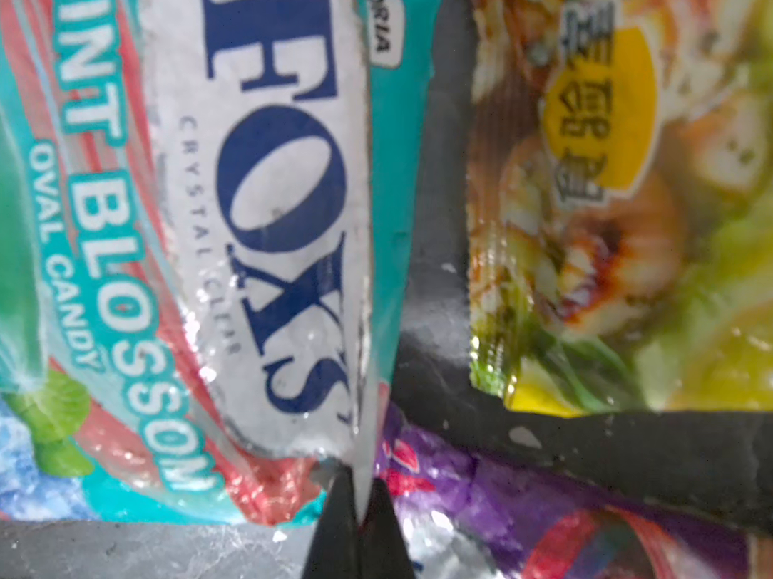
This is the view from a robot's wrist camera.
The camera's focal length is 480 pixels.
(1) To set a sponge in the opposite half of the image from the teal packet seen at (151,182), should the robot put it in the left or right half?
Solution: right
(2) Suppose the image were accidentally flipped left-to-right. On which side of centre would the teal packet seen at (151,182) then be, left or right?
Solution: right
